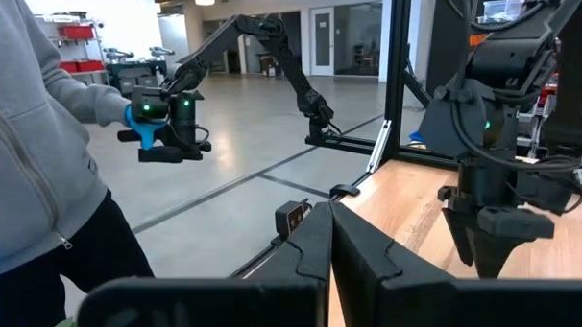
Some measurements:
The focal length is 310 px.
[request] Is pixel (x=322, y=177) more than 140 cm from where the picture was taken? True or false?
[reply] true
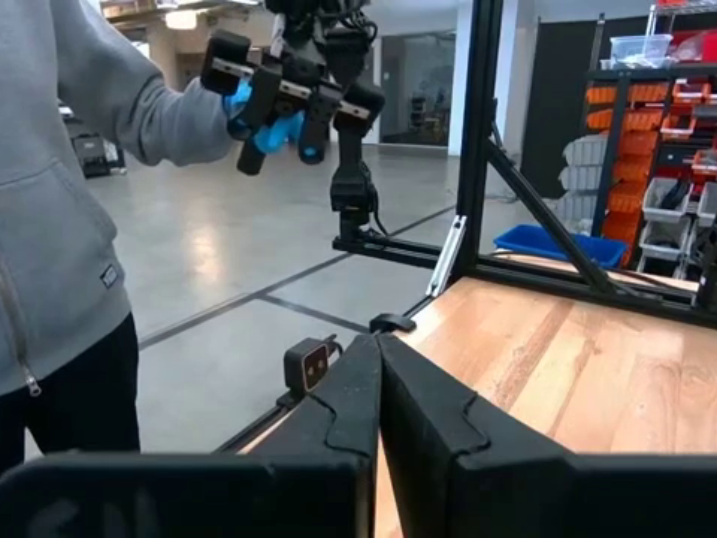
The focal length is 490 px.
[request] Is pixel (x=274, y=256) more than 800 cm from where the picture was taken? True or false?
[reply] false
